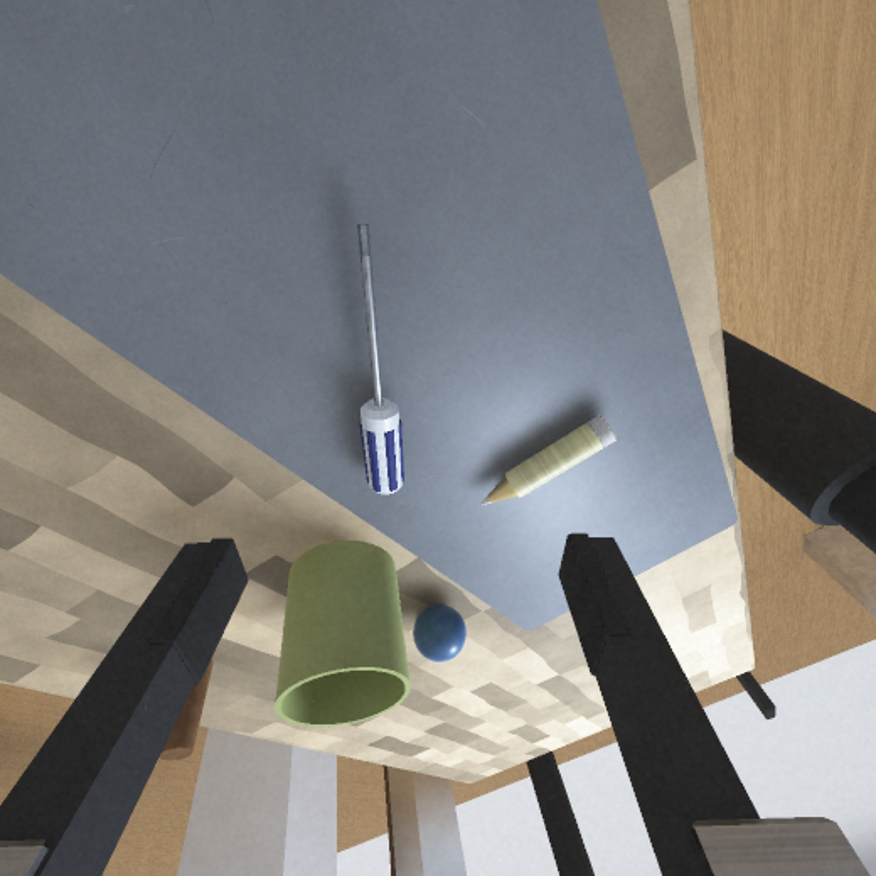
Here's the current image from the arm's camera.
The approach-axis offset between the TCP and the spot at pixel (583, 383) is 5 inches.
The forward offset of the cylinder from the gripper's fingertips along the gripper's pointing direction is 2 inches.
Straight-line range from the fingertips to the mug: 5 inches.
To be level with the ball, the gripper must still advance 4 inches.
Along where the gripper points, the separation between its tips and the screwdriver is 3 inches.
